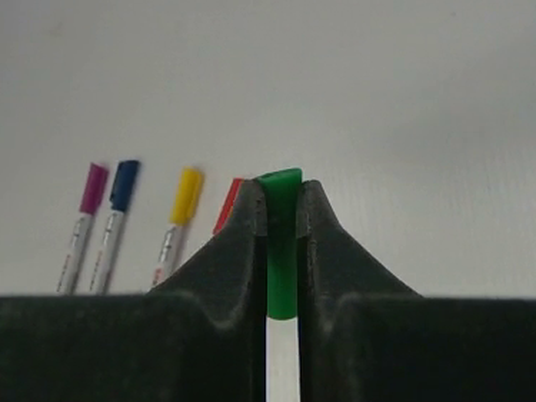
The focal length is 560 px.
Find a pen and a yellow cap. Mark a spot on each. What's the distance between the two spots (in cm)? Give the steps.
Pen: pixel (127, 169), depth ≈ 43.8 cm
Yellow cap: pixel (190, 179), depth ≈ 40.3 cm
Offset across the image ≈ 5.6 cm
Depth offset = 43.8 - 40.3 = 3.5 cm
Total distance = sqrt(offset across the image^2 + depth offset^2) = sqrt(5.6^2 + 3.5^2) = 6.6 cm
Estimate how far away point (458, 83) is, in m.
0.335
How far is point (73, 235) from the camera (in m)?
0.441
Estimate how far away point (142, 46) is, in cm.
49.8
